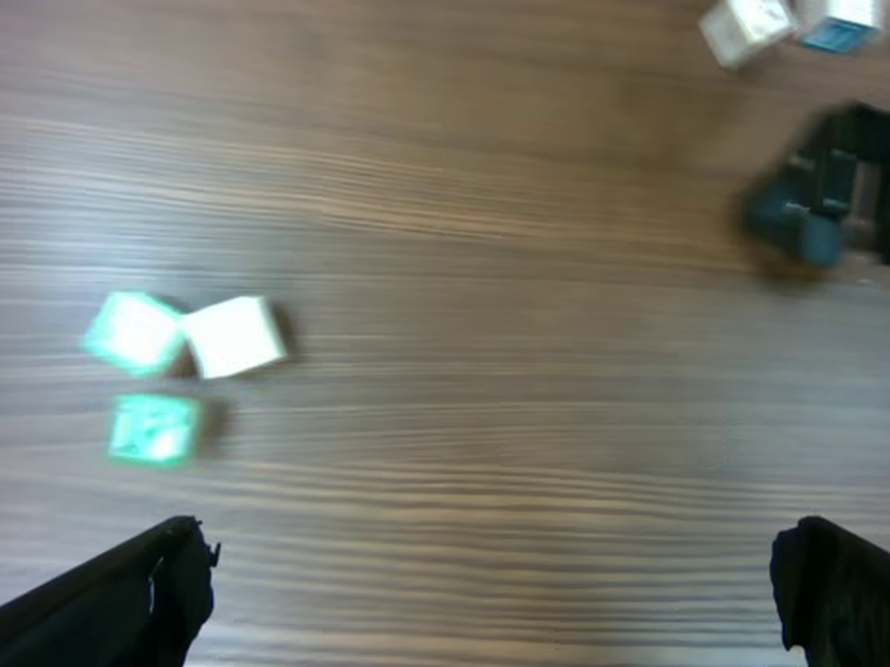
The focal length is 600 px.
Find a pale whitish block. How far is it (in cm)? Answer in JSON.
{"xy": [230, 330], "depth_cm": 26.5}
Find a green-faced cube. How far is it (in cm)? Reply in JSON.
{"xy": [136, 339], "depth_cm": 25.7}
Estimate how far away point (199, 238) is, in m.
0.292
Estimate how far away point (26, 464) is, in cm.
27.5
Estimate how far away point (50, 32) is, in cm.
28.2
